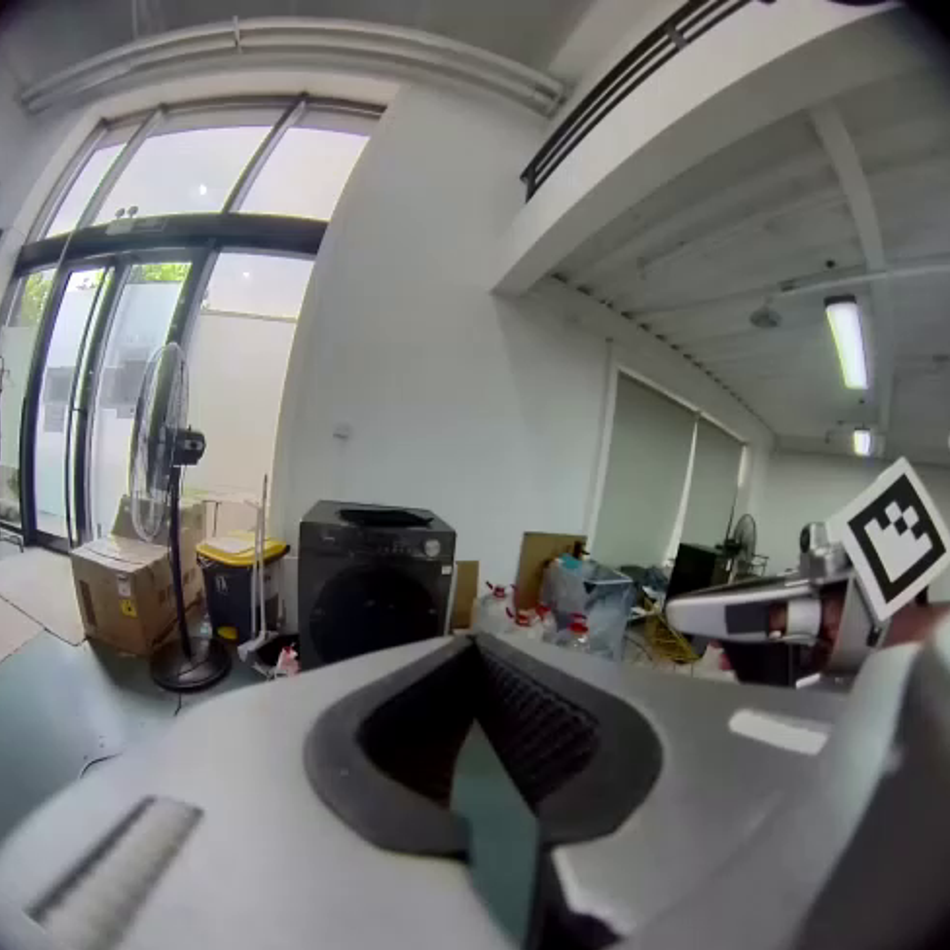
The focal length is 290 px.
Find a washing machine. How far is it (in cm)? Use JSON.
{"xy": [374, 581], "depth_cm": 104.9}
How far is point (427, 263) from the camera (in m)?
1.629
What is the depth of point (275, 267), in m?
1.597
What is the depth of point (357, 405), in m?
1.639
